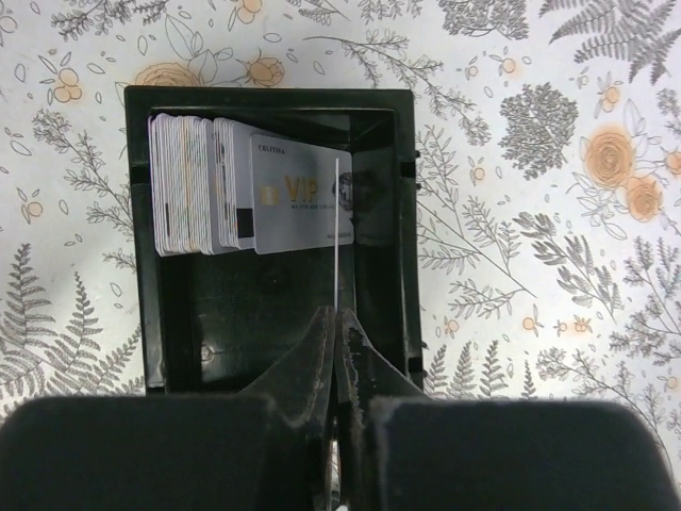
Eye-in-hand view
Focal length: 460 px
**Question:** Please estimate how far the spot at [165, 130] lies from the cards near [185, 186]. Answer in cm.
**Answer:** 2.3 cm

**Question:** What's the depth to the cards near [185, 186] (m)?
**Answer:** 0.182 m

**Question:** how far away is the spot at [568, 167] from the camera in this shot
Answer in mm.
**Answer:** 311 mm

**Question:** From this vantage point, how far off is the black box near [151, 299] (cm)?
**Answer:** 18.5 cm

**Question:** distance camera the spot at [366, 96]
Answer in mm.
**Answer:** 197 mm

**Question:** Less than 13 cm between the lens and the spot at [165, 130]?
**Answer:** No

